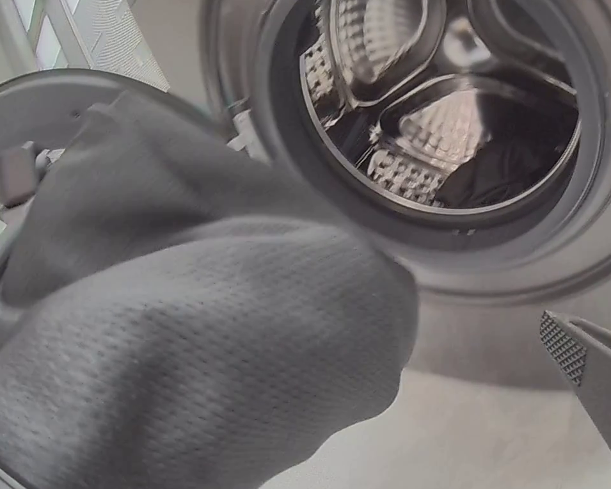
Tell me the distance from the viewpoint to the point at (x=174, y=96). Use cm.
Looks like 33.4 centimetres.
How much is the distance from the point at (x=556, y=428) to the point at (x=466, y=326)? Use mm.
Looks like 230 millimetres.
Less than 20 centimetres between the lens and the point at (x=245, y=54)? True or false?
False.
